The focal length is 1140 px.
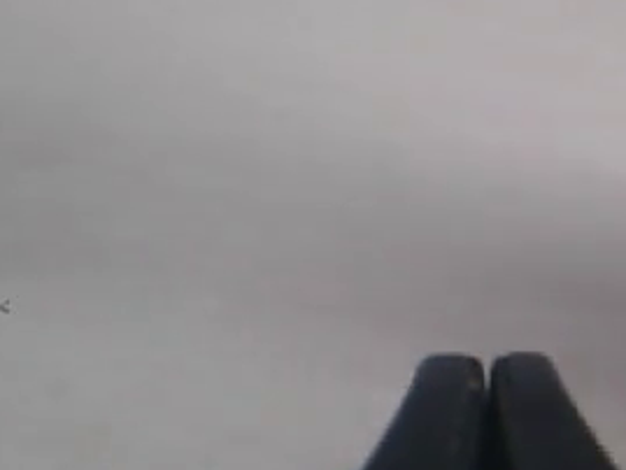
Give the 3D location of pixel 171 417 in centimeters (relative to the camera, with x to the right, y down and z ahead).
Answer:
(-4.8, 6.2, 41.6)

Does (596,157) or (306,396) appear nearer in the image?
(306,396)

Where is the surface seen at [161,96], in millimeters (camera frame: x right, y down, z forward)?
(-73, -67, 569)

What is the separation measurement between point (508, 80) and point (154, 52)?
18.2 cm

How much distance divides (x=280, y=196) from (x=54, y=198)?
0.312ft

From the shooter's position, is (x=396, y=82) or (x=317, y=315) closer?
(x=317, y=315)

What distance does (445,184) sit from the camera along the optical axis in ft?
1.654

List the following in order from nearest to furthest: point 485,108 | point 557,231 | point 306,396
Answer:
point 306,396 → point 557,231 → point 485,108

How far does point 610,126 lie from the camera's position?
20.84 inches

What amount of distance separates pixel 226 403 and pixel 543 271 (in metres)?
0.134

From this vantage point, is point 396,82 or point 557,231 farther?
point 396,82

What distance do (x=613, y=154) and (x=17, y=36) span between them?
1.032 feet

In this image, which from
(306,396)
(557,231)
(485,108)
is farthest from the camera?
(485,108)

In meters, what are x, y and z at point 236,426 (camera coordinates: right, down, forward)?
(-0.025, 0.065, 0.411)

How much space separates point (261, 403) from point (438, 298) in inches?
3.19

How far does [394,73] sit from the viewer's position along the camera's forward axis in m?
0.574

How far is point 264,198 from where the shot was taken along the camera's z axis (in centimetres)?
50.5

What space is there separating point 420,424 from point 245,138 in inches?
17.56

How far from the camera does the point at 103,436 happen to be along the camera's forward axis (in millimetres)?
413

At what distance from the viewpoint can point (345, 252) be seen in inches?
18.67

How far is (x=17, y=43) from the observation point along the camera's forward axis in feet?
2.017

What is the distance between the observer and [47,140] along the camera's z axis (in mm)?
547

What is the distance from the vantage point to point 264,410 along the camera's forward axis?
1.363 ft
